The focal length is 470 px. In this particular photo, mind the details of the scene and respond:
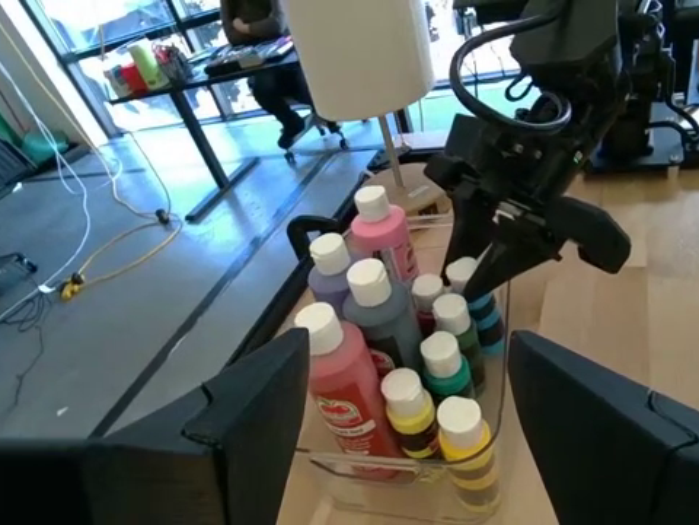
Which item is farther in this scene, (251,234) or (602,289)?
(251,234)

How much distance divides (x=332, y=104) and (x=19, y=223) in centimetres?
398.1

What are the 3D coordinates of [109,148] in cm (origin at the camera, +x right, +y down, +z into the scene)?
(-226.9, -108.3, 452.7)

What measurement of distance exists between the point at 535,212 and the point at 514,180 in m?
0.03

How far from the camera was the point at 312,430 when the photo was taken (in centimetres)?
43.4

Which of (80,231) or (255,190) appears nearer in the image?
(255,190)

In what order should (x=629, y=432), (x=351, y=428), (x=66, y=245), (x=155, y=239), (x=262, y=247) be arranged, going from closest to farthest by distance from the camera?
(x=629, y=432), (x=351, y=428), (x=262, y=247), (x=155, y=239), (x=66, y=245)

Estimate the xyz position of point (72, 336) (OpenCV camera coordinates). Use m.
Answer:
(-1.315, 0.349, 2.260)

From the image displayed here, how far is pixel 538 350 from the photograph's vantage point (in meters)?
0.09

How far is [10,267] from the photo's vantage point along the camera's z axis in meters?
3.05

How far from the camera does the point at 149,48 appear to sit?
2.23m

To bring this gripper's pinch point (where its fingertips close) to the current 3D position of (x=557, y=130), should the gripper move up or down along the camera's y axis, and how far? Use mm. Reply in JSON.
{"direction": "up", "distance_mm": 114}

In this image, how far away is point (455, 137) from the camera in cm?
35.5

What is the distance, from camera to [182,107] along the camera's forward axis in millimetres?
2700

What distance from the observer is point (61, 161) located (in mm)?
4417

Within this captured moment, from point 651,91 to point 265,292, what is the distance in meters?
1.75

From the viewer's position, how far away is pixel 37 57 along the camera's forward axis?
13.406 feet

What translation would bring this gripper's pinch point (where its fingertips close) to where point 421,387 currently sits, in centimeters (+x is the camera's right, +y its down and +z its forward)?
(3.6, 6.6, 21.4)

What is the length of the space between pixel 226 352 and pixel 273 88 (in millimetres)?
1466

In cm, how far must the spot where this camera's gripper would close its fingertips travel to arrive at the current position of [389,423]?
25.6

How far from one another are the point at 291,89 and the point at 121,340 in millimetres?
1518

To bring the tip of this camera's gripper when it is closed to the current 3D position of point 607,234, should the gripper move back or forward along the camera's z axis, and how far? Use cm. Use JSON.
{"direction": "forward", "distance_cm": 19.4}

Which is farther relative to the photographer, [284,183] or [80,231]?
[80,231]

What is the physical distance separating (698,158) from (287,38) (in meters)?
1.93

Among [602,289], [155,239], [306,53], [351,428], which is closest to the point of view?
[351,428]

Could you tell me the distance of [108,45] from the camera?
4.03 m

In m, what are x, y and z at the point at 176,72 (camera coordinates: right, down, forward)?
(-0.821, -0.906, 2.270)
